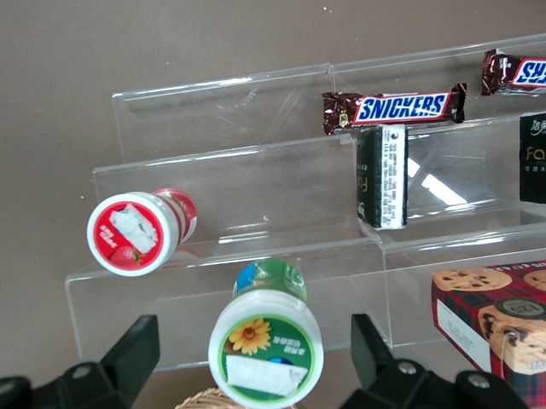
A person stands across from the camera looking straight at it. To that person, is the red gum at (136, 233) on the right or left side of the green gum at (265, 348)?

right

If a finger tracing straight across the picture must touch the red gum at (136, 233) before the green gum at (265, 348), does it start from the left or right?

left

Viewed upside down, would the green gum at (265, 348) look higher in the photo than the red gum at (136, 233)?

yes

